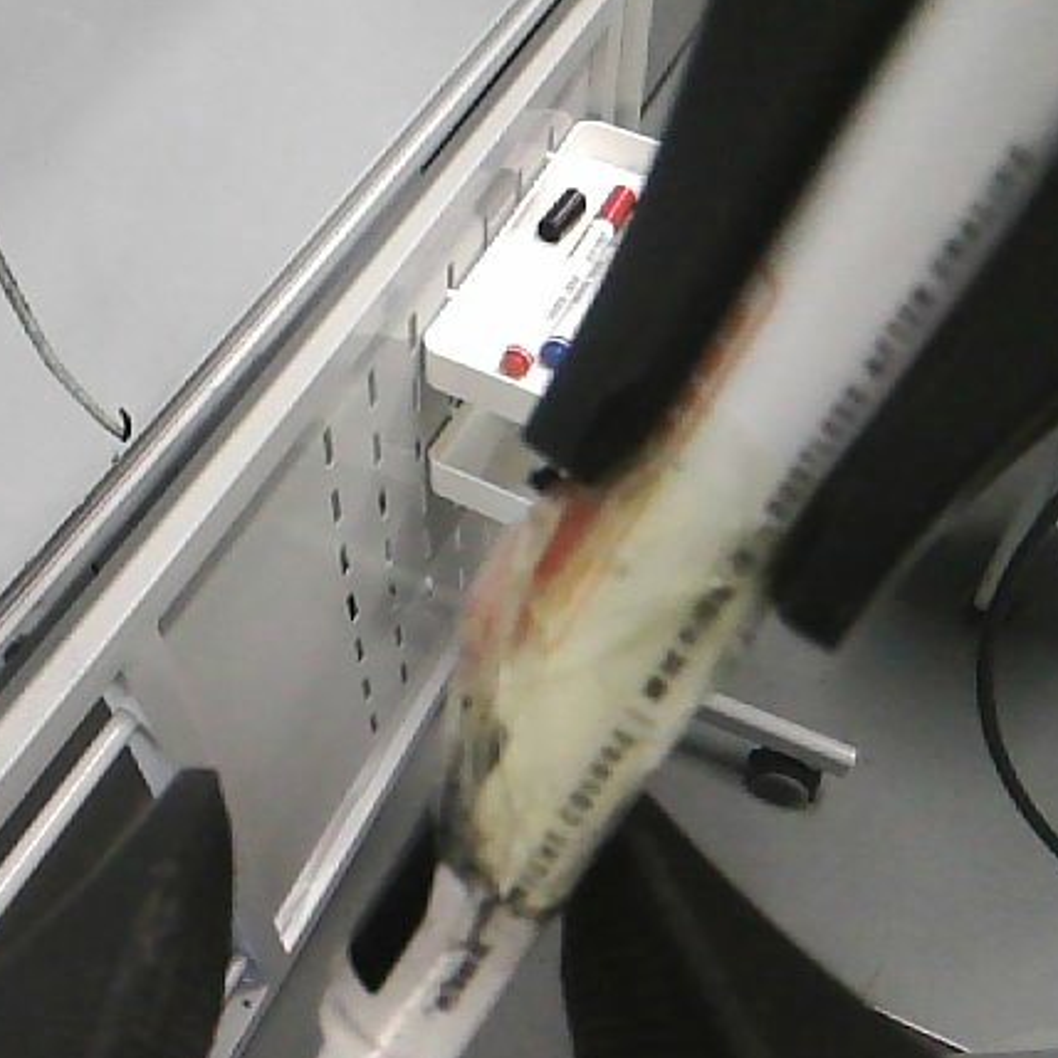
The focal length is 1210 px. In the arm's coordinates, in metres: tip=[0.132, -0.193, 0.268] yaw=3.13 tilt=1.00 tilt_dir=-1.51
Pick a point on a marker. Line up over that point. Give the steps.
Marker: at (401, 1004)
Going straight down, the gripper lands at: (398, 858)
Offset right in the image: about 0.000 m
Offset up in the image: about -0.013 m
Image right, in the arm's axes = (cos(yaw), sin(yaw)) = (cos(3.13), sin(3.13)) = (-1.000, 0.012)
Image up, in the arm's axes = (-sin(yaw), cos(yaw)) = (-0.012, -1.000)
Move = offset right * image right + offset up * image up = 0.000 * (-1.000, 0.012) + (-0.013) * (-0.012, -1.000) = (0.000, 0.013) m
Target = tip + move = (0.132, -0.193) + (0.000, 0.013) = (0.132, -0.180) m
Distance to move = sqrt(0.000^2 + 0.013^2) = 0.013 m
Lined up to begin with (within 0.02 m)? 0.013 < 0.02, so yes
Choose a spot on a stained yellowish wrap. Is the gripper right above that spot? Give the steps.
Stained yellowish wrap: at (621, 663)
Going straight down, the gripper lands at: (398, 858)
Offset right in the image: about 0.019 m
Offset up in the image: about 0.004 m
Image right, in the arm's axes = (cos(yaw), sin(yaw)) = (cos(3.13), sin(3.13)) = (-1.000, 0.012)
Image up, in the arm's axes = (-sin(yaw), cos(yaw)) = (-0.012, -1.000)
Move = offset right * image right + offset up * image up = 0.019 * (-1.000, 0.012) + 0.004 * (-0.012, -1.000) = (-0.019, -0.004) m
Target = tip + move = (0.132, -0.193) + (-0.019, -0.004) = (0.113, -0.197) m
Distance to move = sqrt((-0.019)^2 + (-0.004)^2) = 0.019 m
Lined up (within 0.02 m)? 0.019 < 0.02, so yes
